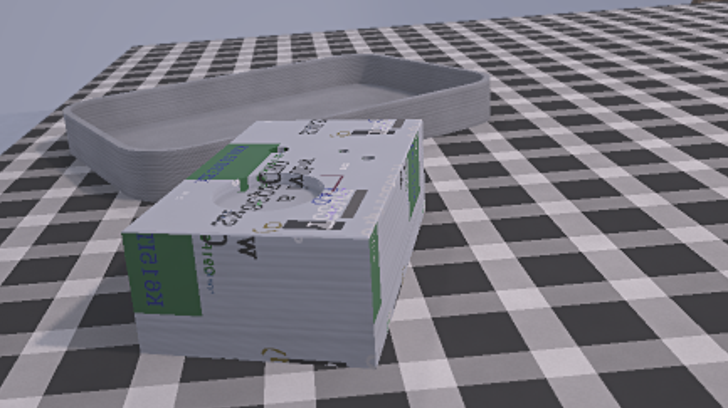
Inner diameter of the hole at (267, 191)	0.039 m
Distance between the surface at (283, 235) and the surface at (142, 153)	0.179 m
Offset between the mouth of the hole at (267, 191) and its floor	0.005 m
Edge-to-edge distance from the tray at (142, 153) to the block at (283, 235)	0.035 m
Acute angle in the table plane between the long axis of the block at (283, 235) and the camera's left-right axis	79 deg
